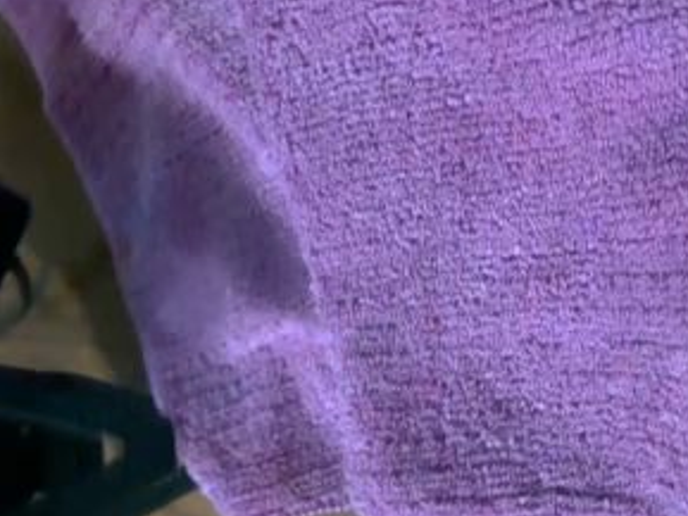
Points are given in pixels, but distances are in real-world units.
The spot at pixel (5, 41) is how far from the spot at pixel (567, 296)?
It's about 24.6 centimeters.
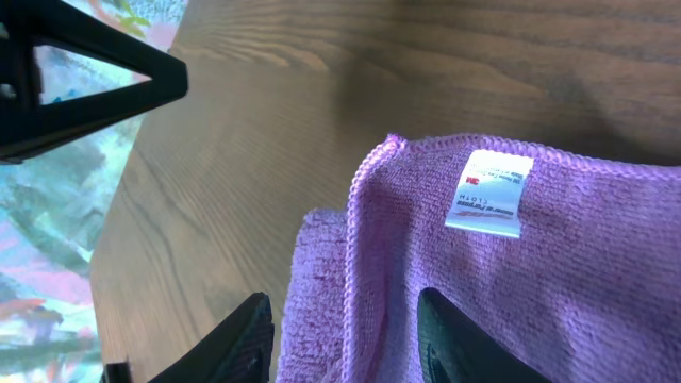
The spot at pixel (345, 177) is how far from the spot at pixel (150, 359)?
It's about 31.3 centimeters.
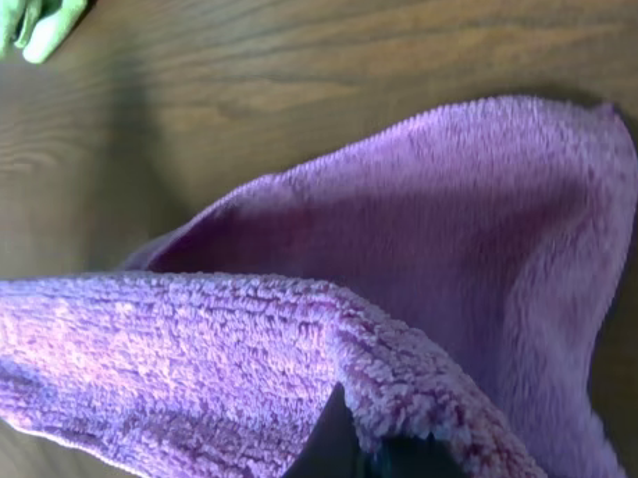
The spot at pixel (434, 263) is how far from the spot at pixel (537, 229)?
It's about 3.9 centimeters.
